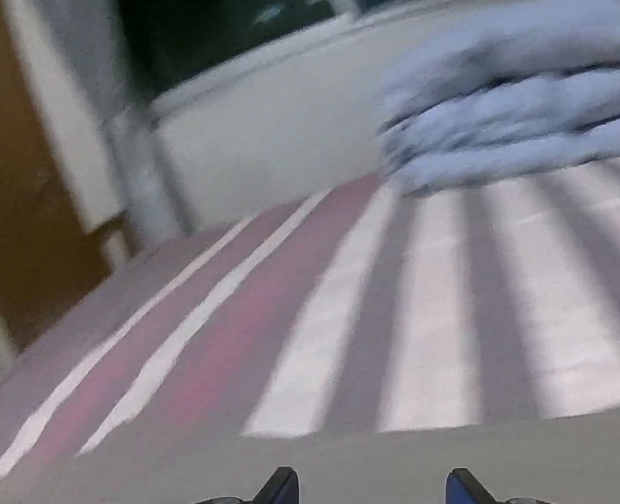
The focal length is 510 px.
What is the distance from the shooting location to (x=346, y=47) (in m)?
1.62

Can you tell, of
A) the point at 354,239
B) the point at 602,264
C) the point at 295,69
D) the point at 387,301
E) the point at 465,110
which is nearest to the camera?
the point at 602,264

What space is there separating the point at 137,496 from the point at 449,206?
514 millimetres

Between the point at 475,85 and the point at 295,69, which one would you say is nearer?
the point at 475,85

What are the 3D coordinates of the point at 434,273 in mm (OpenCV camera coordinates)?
(113, 18, 456)

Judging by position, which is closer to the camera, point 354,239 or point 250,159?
point 354,239

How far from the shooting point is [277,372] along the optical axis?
0.39m

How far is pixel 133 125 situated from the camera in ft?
5.69

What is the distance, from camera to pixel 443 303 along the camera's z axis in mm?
396

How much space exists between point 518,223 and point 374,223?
236 millimetres

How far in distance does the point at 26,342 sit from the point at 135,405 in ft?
7.34

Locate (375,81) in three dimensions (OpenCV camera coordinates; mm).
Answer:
(201, -577, 1636)

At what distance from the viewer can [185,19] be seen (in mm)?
1765

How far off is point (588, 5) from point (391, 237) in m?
0.48

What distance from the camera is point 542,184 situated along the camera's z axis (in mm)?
612

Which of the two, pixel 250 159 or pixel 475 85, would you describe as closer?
pixel 475 85

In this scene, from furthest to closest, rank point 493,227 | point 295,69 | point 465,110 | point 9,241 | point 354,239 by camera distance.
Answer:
point 9,241 → point 295,69 → point 465,110 → point 354,239 → point 493,227

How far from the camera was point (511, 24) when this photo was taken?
0.67 metres

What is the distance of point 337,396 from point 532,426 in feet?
0.45

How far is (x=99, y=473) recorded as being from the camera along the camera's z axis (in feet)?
1.15

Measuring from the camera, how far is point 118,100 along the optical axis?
5.586ft

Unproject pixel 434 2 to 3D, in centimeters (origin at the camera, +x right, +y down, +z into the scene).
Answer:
(37.8, -85.3, 153.4)

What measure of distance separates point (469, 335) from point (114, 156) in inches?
67.23
